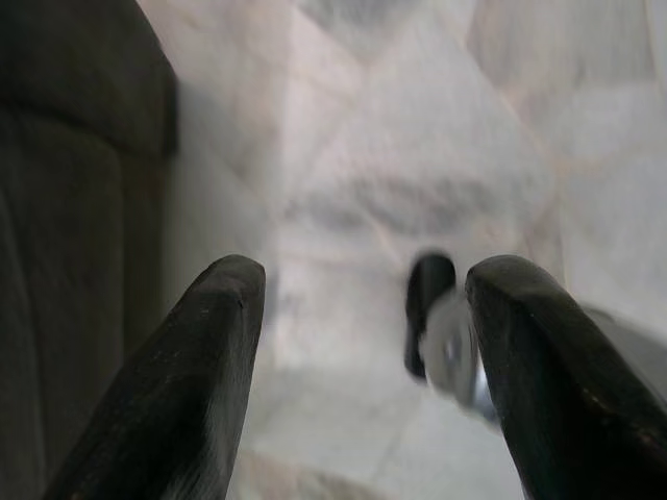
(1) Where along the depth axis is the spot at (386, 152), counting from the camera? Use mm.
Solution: 631 mm.
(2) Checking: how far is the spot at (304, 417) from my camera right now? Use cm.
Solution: 66.1 cm.
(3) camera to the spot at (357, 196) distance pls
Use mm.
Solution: 639 mm.
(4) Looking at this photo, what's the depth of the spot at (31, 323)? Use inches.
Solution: 11.4 in.
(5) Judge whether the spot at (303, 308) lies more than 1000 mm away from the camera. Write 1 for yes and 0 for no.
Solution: 0
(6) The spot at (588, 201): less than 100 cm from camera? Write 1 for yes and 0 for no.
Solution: 1
